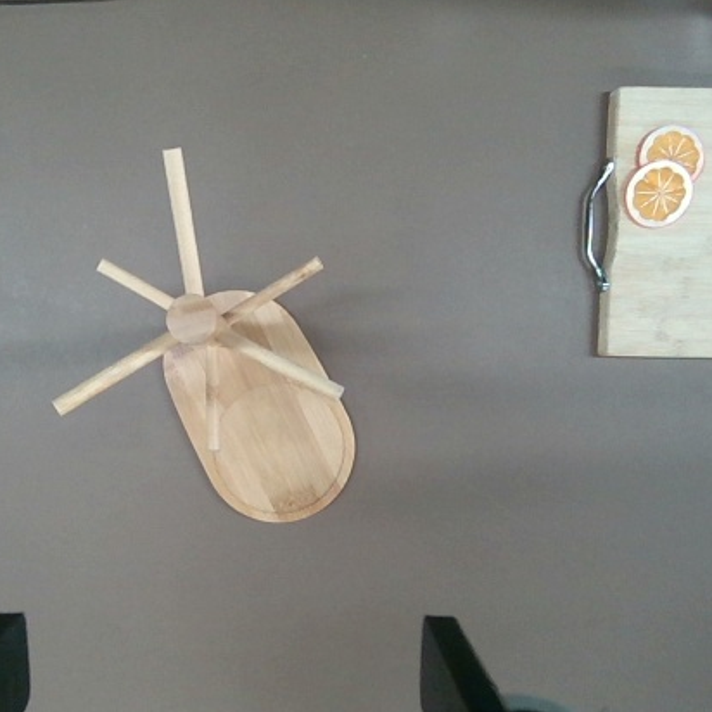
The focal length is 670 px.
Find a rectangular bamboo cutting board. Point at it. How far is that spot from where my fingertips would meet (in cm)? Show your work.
Where the fingertips would meet: at (224, 654), depth ≈ 16.4 cm
Rectangular bamboo cutting board: at (685, 277), depth ≈ 60.2 cm
Forward = object depth - fingertip depth = 60.2 - 16.4 = 43.8 cm
Right of the fingertips ≈ 39.0 cm
Down from the fingertips ≈ -17.5 cm
Total distance = sqrt(forward^2 + right^2 + down^2) = sqrt(43.8^2 + 39.0^2 + (-17.5)^2) = 61.2 cm
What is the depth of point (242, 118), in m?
0.60
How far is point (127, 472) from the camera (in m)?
0.62
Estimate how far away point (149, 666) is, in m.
0.64
